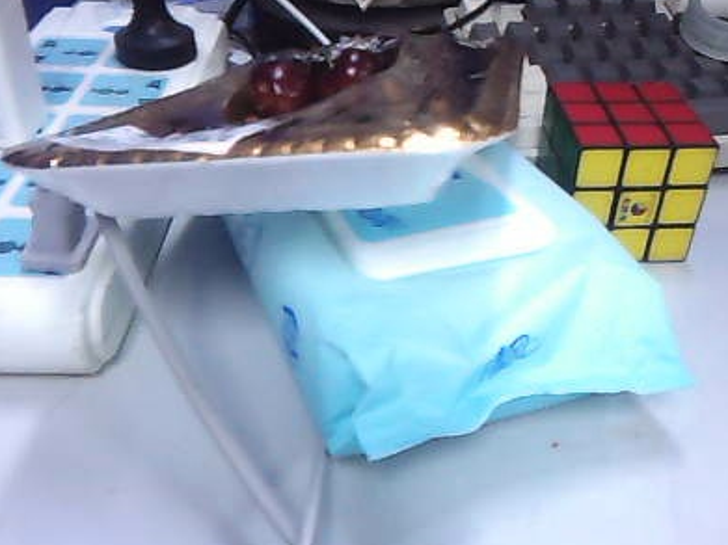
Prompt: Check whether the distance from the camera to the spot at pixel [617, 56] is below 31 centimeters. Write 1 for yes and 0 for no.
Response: 0

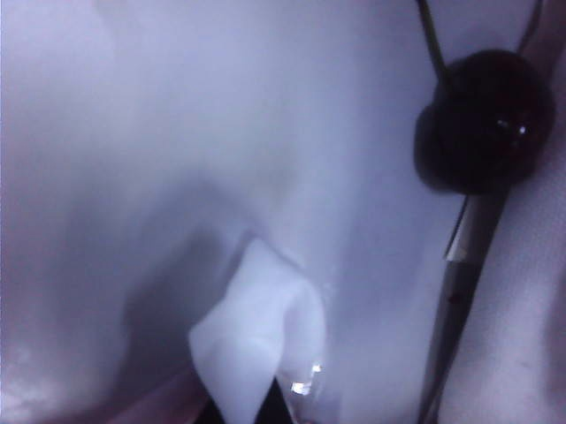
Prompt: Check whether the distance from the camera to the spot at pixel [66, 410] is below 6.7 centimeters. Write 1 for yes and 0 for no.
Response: 0

